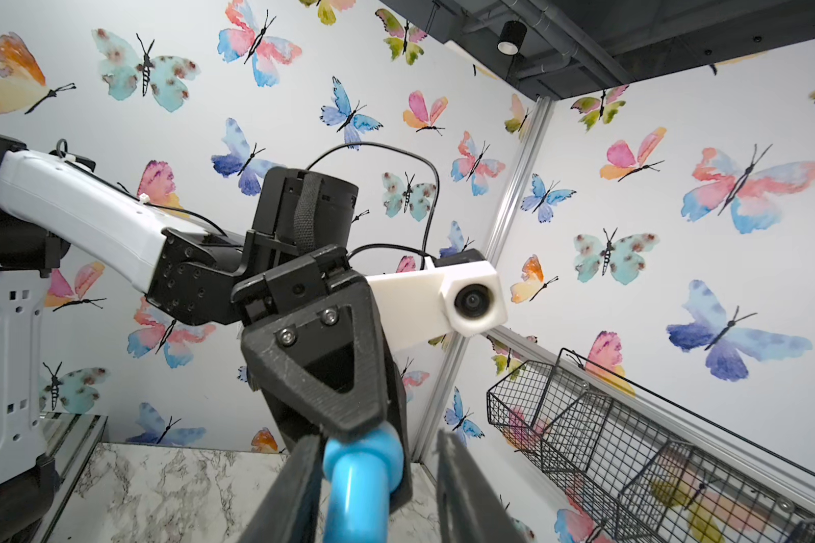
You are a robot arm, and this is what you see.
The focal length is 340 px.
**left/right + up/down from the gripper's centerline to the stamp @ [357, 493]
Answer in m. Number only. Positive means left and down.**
[+0.004, +0.000]

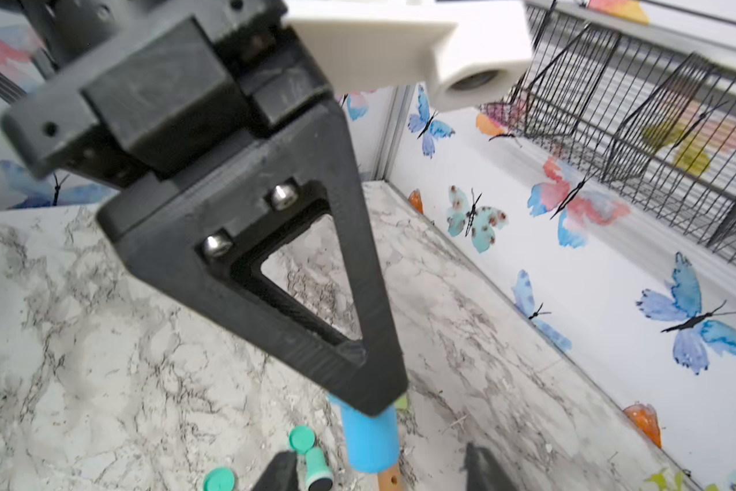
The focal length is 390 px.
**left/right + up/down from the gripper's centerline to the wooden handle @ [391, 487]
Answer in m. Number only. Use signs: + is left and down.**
[-0.017, +0.254]

